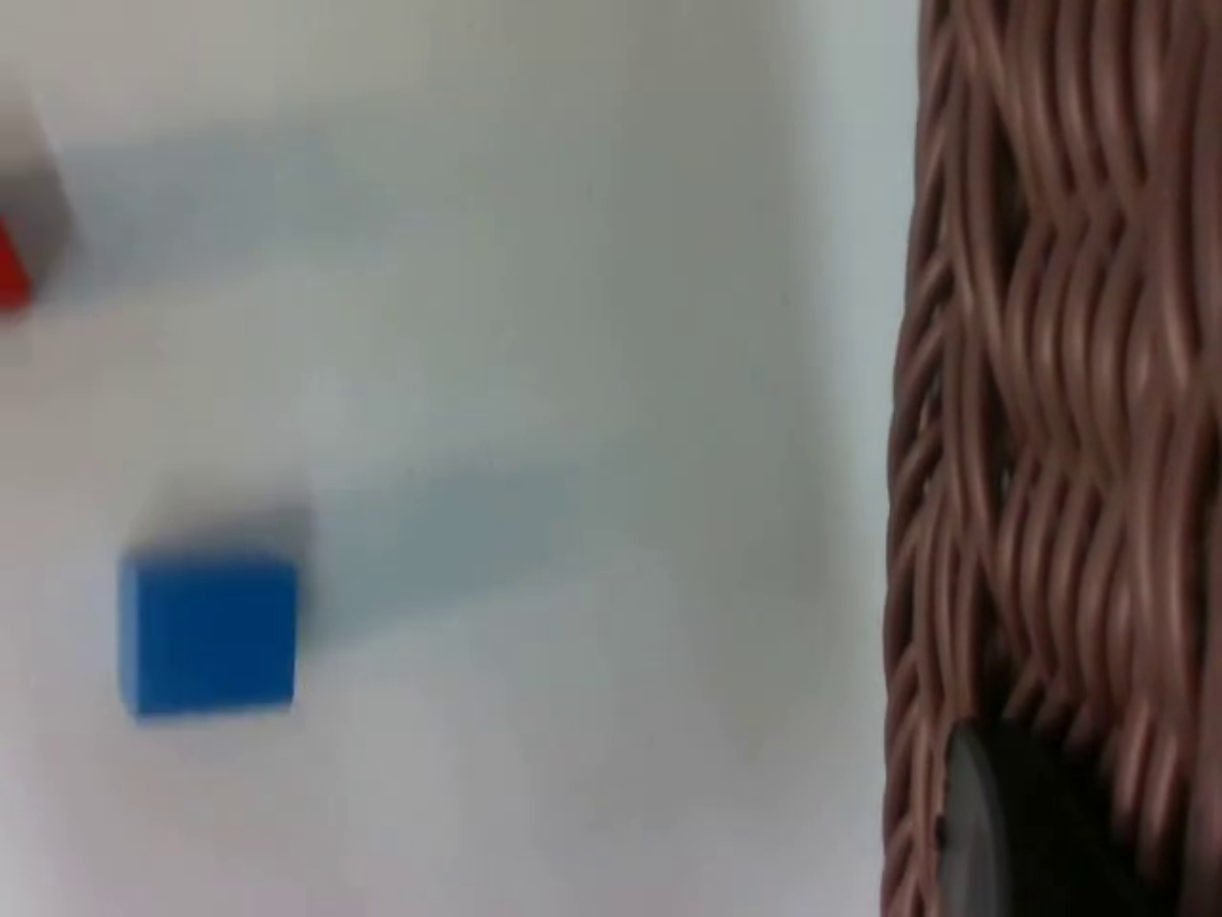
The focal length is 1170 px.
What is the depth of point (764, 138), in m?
0.31
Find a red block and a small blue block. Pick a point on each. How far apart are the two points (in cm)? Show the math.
Red block: at (14, 281), depth ≈ 20.5 cm
Small blue block: at (205, 619), depth ≈ 22.0 cm
Offset in the image plane ≈ 6.6 cm
Depth offset = 22.0 - 20.5 = 1.5 cm
Total distance = √(offset in the image plane² + depth offset²) = √(6.6² + 1.5²) = 6.8 cm
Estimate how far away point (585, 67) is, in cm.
28.5
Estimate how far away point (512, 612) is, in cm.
28.0
